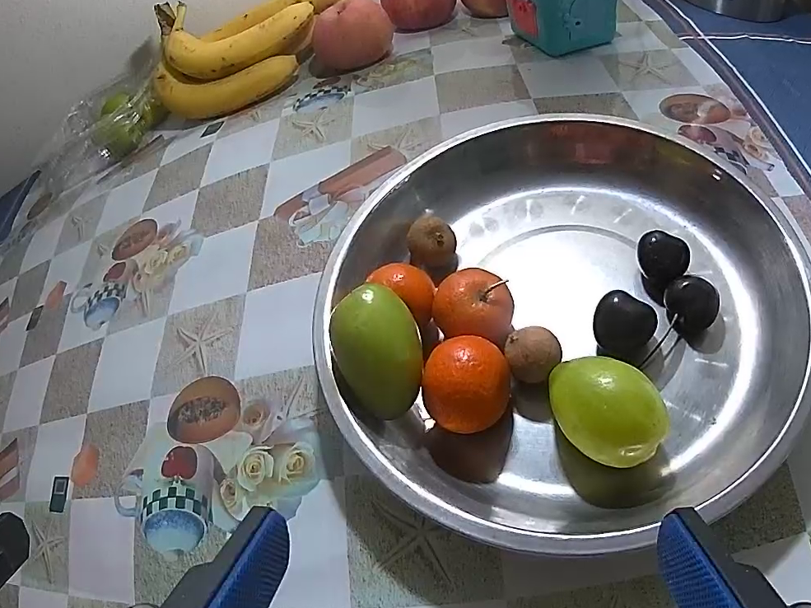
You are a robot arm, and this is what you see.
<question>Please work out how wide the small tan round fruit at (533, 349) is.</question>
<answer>Approximately 0.9 inches.</answer>
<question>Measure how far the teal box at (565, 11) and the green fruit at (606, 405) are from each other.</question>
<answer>Just about 12.2 inches.</answer>
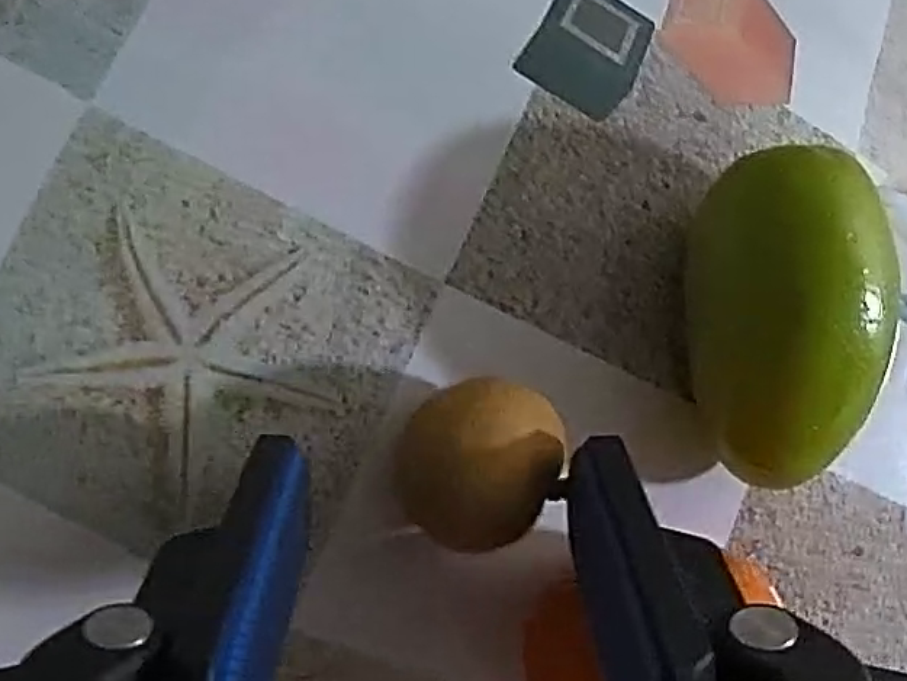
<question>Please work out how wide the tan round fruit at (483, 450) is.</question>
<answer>Approximately 0.9 inches.</answer>
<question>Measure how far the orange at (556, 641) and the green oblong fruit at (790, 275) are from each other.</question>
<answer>Just about 2.4 inches.</answer>
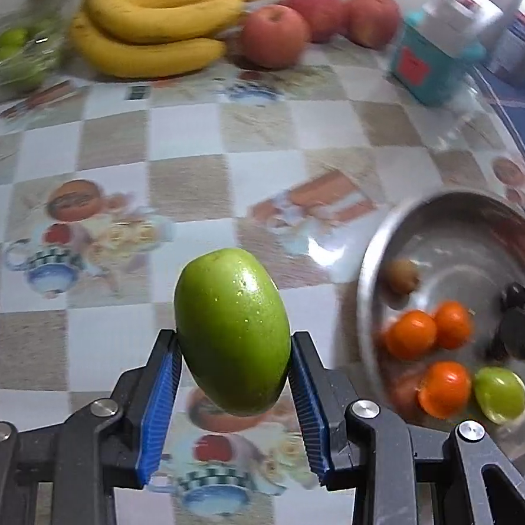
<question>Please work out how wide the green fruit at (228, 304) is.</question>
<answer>Approximately 1.3 inches.</answer>
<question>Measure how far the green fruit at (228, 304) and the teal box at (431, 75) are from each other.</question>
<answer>Just about 13.7 inches.</answer>
